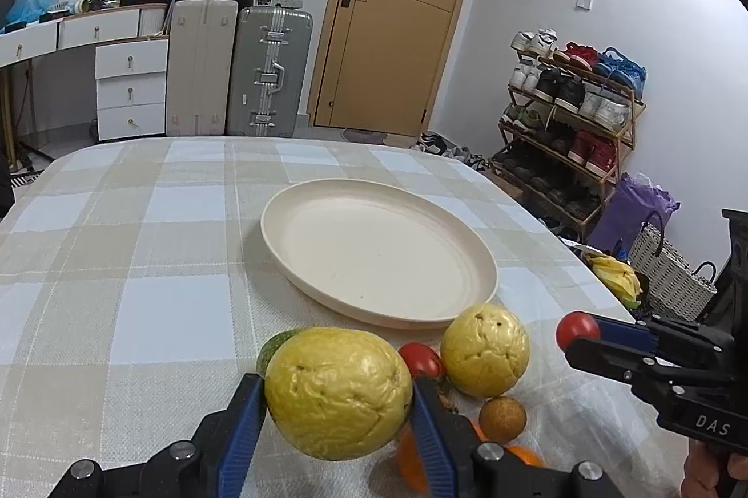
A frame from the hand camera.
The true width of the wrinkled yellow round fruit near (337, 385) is five centimetres.
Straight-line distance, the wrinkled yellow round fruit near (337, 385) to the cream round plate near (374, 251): twenty-one centimetres.
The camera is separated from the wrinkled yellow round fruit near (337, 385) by ten centimetres.
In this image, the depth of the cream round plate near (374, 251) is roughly twenty-nine centimetres.
